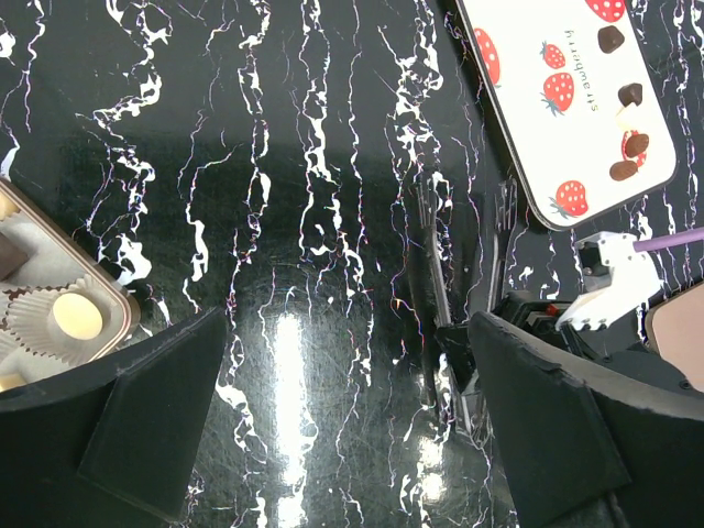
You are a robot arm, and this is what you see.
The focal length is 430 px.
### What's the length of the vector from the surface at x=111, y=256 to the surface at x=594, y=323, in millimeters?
382 millimeters

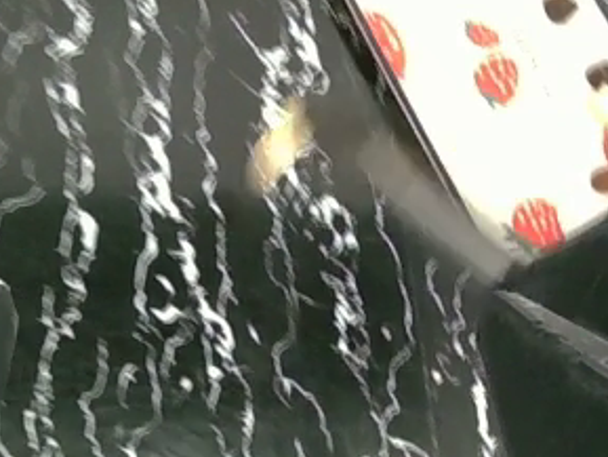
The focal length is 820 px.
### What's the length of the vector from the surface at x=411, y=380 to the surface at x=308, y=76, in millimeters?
248 millimeters

